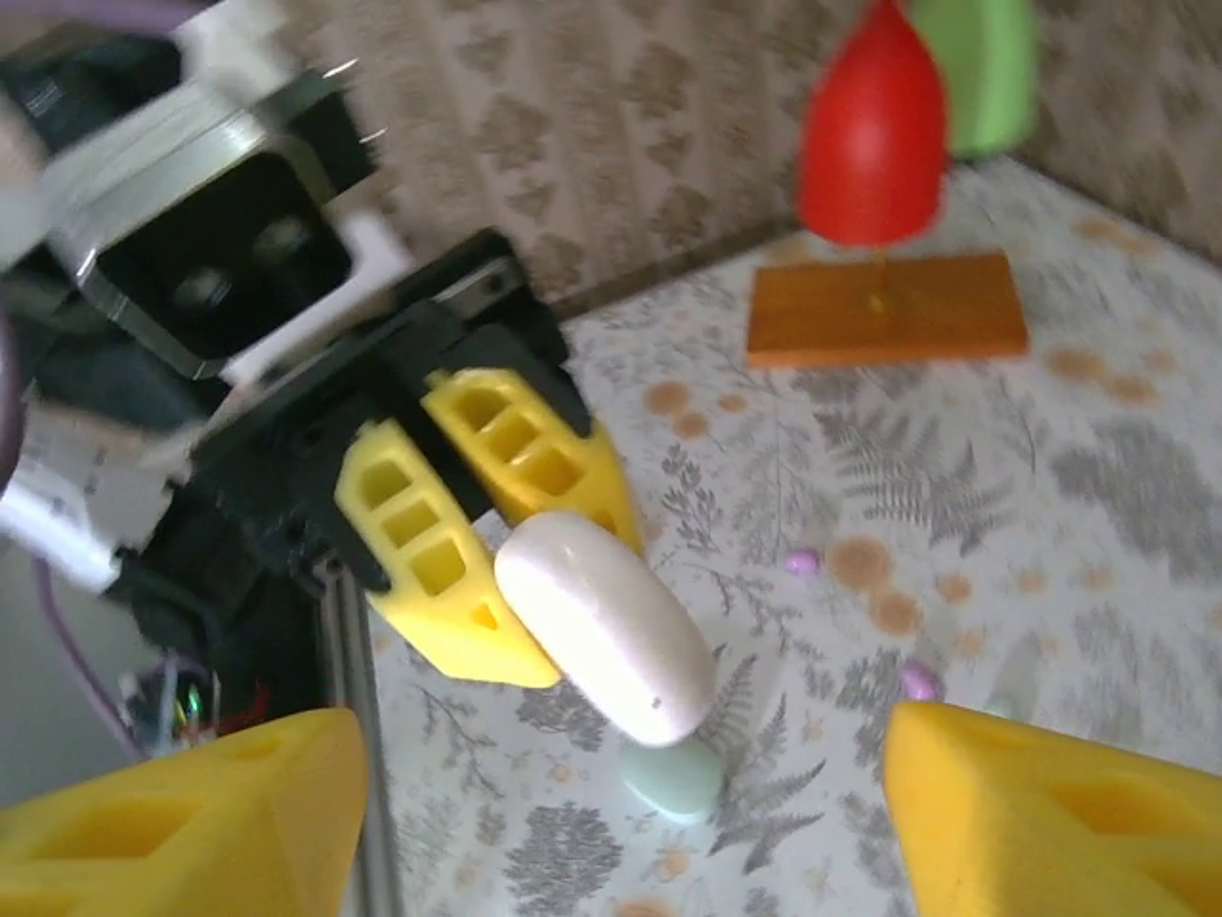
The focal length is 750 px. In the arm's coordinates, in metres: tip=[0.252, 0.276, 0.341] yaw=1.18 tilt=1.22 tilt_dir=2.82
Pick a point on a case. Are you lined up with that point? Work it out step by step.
Case: at (602, 621)
Going straight down, the gripper lands: below the picture
Gap right in the picture ≈ -0.008 m
Gap up in the picture ≈ 0.029 m
Picture right, in the arm's axes = (cos(yaw), sin(yaw)) = (cos(1.18), sin(1.18)) = (0.381, 0.925)
Picture up, in the arm's axes = (-sin(yaw), cos(yaw)) = (-0.925, 0.381)
Move = gap right × picture right + gap up × picture up = -0.008 × (0.381, 0.925) + 0.029 × (-0.925, 0.381) = (-0.030, 0.004) m
New position = tip + move = (0.252, 0.276) + (-0.030, 0.004) = (0.222, 0.280) m
Distance to move = √((-0.030)² + 0.004²) = 0.030 m
Lined up (within 0.02 m)? 0.030 ≥ 0.02, so no
